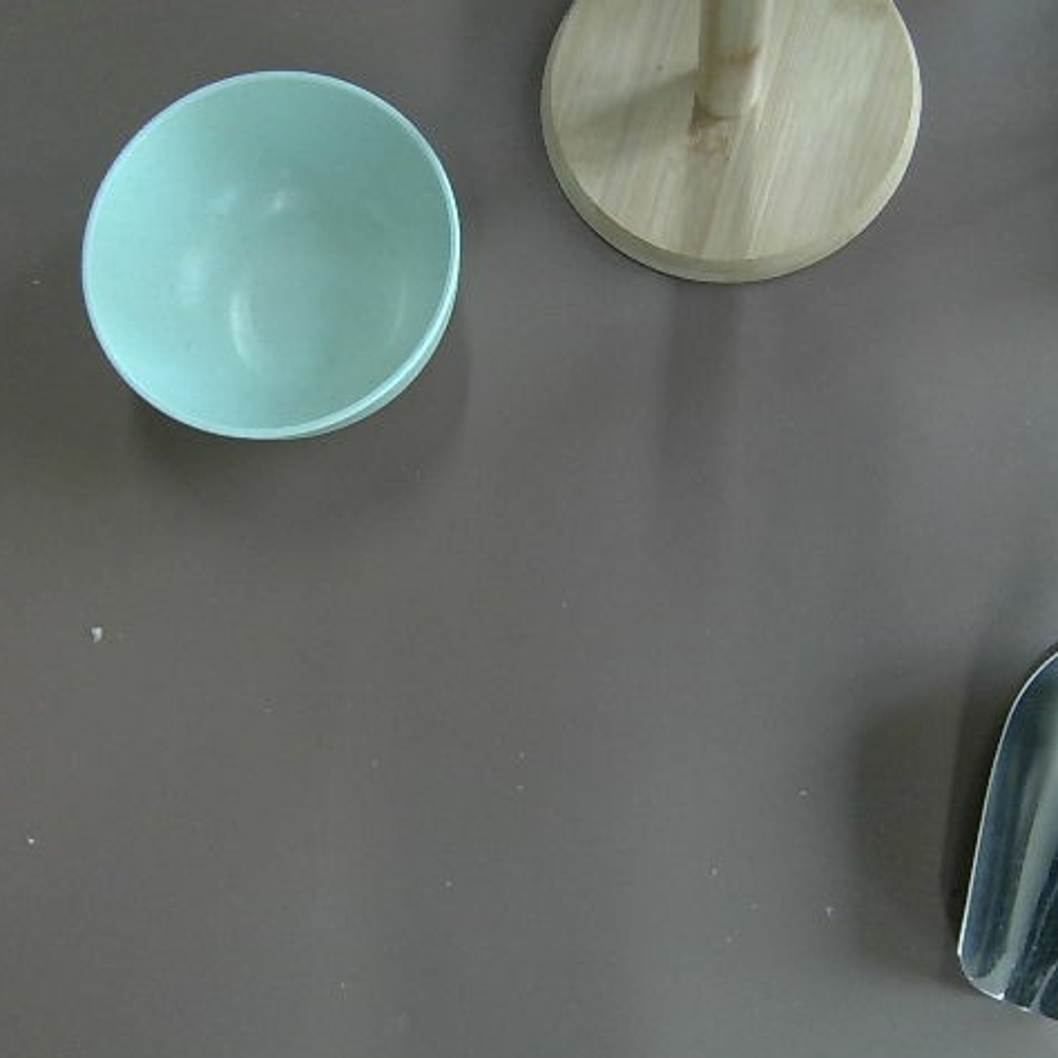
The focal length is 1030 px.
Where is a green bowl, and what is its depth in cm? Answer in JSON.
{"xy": [273, 235], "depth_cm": 40.8}
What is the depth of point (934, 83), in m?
0.414
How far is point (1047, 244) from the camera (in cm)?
40.3
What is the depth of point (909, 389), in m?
0.399
